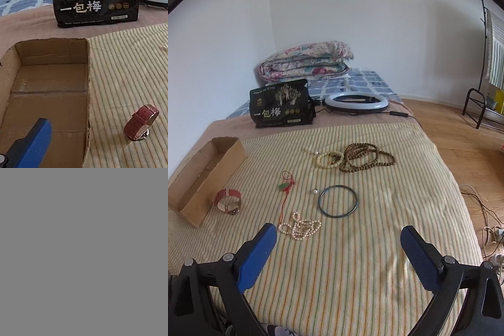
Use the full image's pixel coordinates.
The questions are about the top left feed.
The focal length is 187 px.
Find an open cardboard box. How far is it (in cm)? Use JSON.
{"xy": [39, 110], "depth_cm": 30.0}
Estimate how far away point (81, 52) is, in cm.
36.7
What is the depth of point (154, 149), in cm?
25.6
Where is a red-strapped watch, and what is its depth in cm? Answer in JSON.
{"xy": [141, 122], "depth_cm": 23.7}
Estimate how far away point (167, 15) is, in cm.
55.8
